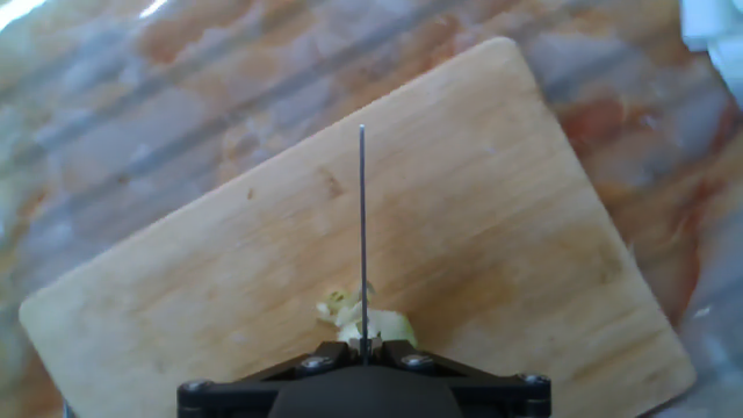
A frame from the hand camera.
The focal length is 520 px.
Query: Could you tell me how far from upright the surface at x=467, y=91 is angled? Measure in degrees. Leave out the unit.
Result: 89
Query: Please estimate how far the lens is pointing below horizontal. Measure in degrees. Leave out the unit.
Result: 87
